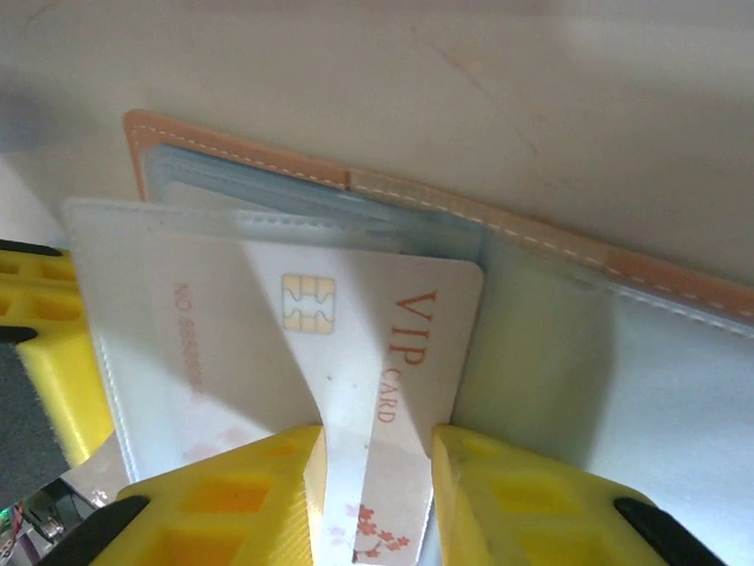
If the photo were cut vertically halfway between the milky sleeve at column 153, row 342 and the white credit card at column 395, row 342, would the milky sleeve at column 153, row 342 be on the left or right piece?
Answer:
Left.
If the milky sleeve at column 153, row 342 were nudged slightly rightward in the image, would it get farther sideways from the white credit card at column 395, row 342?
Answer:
No.
